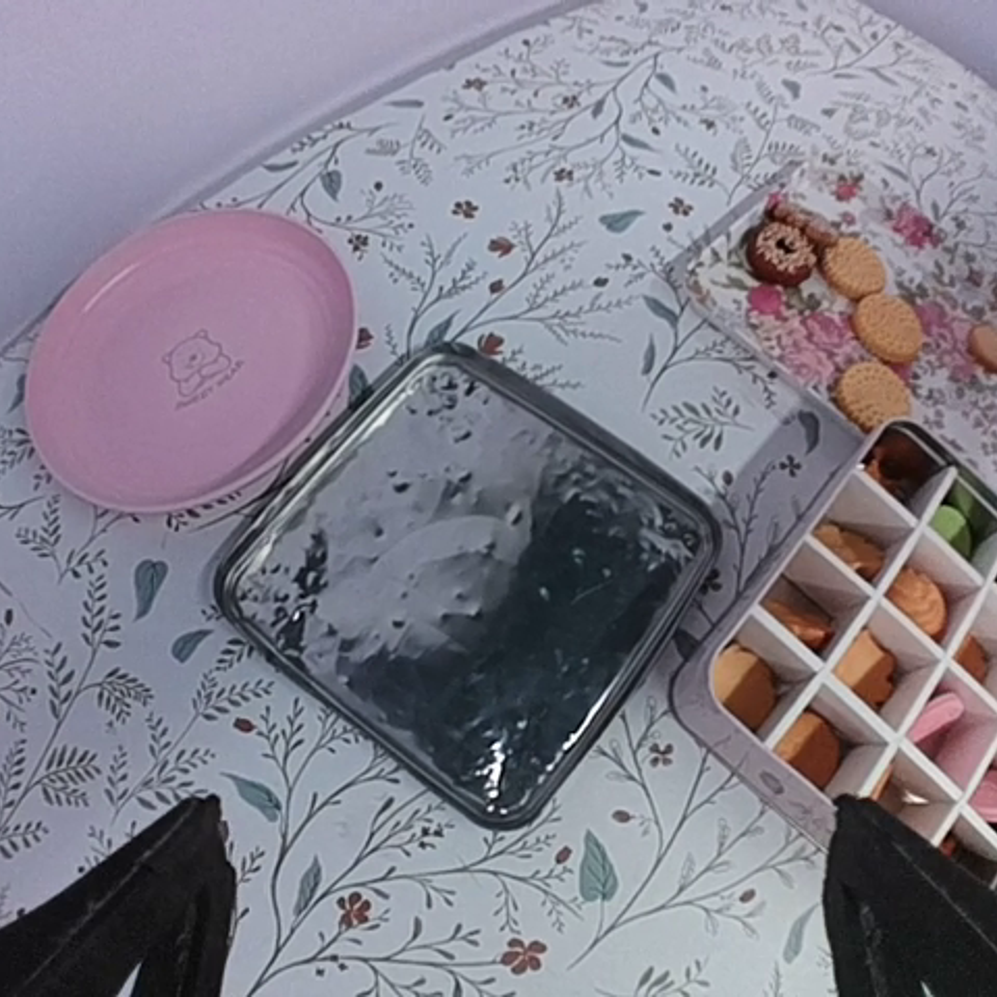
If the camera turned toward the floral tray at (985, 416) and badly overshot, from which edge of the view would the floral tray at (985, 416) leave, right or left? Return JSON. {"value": "left"}
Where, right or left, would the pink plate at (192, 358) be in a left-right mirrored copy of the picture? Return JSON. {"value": "right"}
